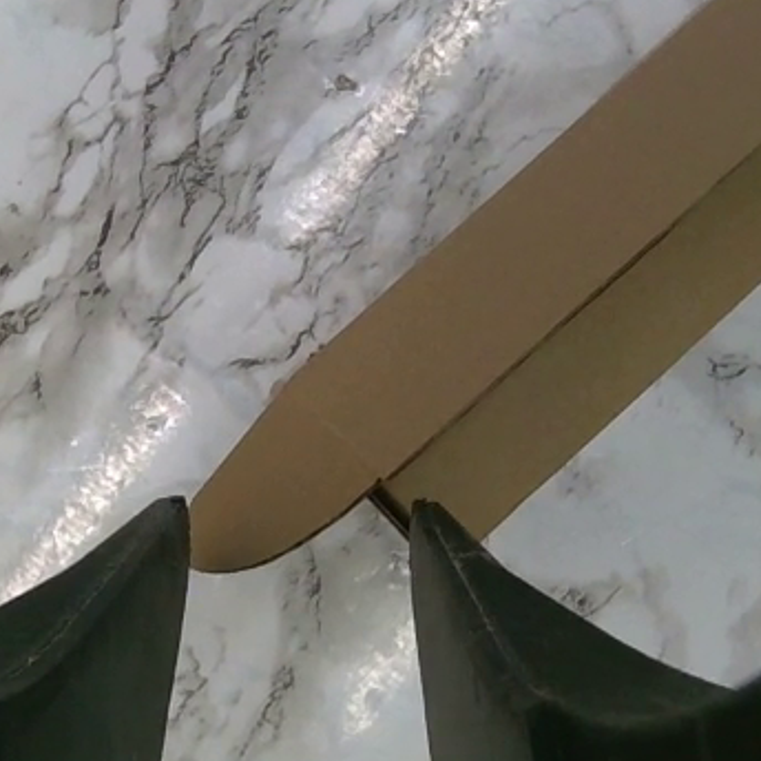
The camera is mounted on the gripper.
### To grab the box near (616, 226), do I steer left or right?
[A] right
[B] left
A

